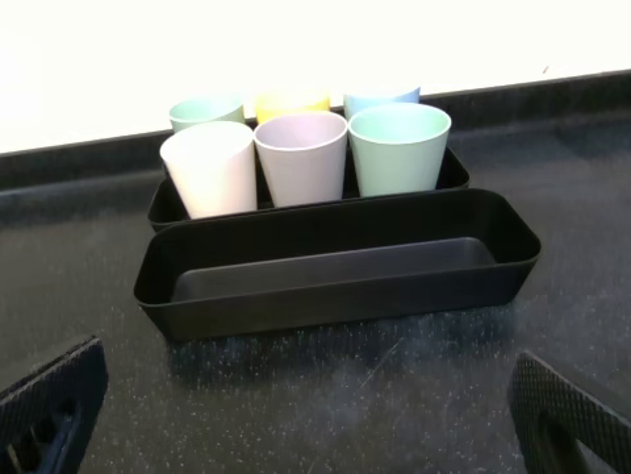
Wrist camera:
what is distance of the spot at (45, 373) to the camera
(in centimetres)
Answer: 7.5 centimetres
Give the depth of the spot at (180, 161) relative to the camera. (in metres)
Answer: 0.345 metres
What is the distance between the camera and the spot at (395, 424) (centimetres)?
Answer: 23.5 centimetres
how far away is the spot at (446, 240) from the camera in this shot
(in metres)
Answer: 0.354 metres
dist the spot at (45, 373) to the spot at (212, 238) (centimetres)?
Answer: 26.4 centimetres
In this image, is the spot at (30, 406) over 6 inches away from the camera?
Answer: nope
